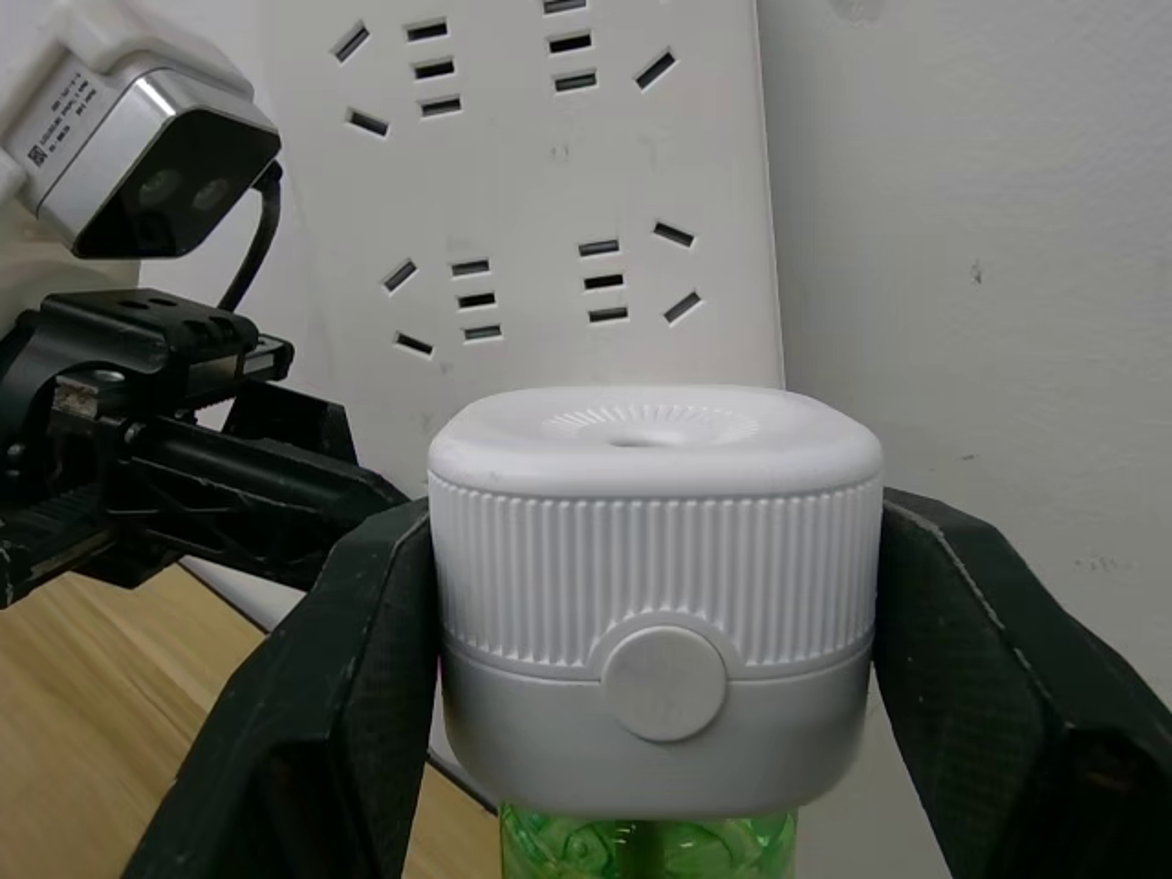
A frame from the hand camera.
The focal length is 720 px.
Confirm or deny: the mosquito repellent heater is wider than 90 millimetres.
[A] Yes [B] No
B
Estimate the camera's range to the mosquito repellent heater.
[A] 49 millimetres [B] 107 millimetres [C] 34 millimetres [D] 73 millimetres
D
